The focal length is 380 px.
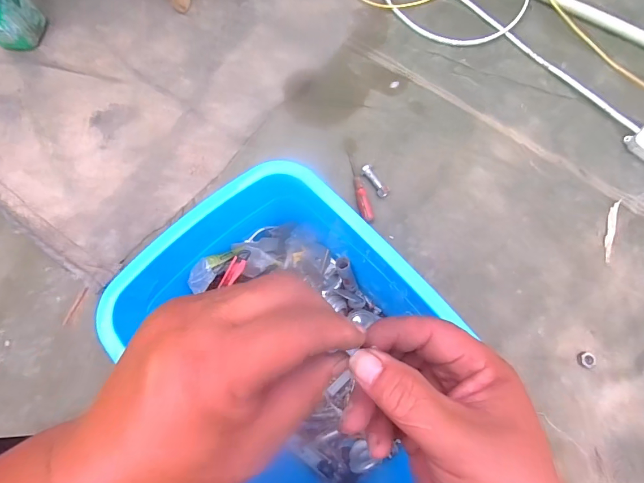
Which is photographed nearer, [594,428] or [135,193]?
[594,428]

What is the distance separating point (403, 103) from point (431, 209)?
0.668 feet

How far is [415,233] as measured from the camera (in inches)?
24.14

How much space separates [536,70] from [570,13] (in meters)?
0.129

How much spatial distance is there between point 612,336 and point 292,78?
67.1cm

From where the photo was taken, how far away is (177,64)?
719 mm

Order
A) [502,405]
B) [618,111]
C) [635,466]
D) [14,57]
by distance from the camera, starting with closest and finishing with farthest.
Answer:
[502,405] → [635,466] → [618,111] → [14,57]

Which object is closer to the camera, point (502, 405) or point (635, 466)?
point (502, 405)

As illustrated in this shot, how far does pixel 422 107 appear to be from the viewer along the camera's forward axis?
660mm

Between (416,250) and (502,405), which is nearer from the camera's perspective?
(502,405)

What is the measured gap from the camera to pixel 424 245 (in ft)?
1.988

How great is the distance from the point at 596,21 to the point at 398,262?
0.647m

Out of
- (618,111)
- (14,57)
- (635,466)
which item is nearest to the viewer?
(635,466)

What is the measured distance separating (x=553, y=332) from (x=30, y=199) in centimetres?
86.7

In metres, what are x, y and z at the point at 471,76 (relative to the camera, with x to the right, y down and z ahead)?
(0.276, -0.301, 0.673)

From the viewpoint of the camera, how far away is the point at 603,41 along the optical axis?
0.660 meters

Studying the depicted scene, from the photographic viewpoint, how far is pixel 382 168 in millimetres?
643

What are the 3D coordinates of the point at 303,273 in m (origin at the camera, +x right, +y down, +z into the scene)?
(-0.023, 0.045, 0.536)

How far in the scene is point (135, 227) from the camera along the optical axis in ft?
2.046

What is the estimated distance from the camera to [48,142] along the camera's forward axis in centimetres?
69.1

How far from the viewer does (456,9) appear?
2.257 ft

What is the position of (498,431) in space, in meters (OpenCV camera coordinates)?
(0.080, 0.086, 0.166)

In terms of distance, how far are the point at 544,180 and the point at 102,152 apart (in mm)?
754
